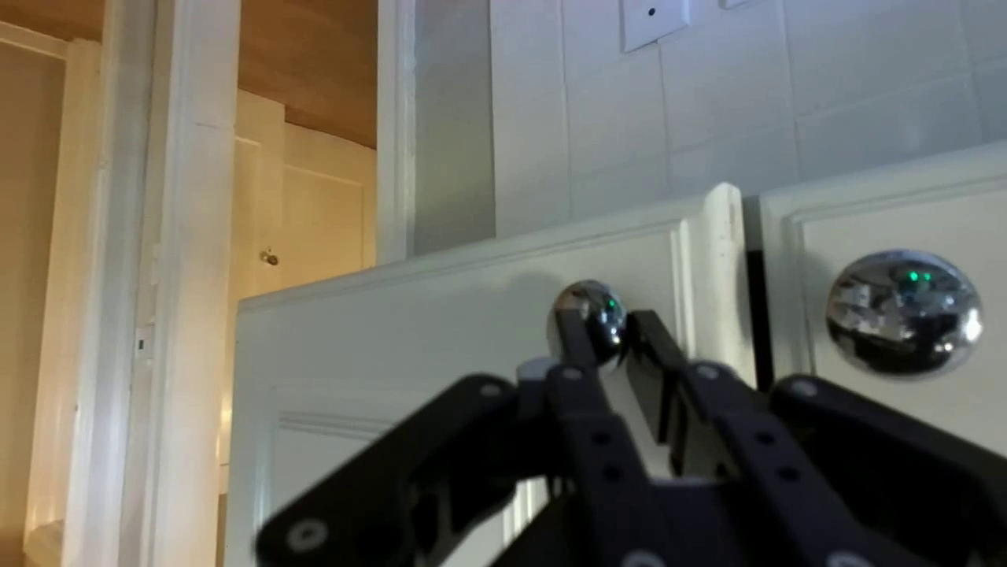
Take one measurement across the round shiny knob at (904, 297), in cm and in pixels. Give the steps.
Real size ≈ 2.9 cm
Endpoints: (904, 250), (904, 376)
Apparent size = 376 - 250 = 126 px
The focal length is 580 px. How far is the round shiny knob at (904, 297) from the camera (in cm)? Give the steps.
Distance = focal length * real size / apparent size = 580 * 2.9 / 126 = 13.3 cm
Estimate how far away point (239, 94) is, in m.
2.85
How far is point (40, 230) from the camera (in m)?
2.38
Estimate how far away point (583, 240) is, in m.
0.20
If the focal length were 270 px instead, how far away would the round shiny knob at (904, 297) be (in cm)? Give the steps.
Distance = focal length * real size / apparent size = 270 * 2.9 / 126 = 6.2 cm
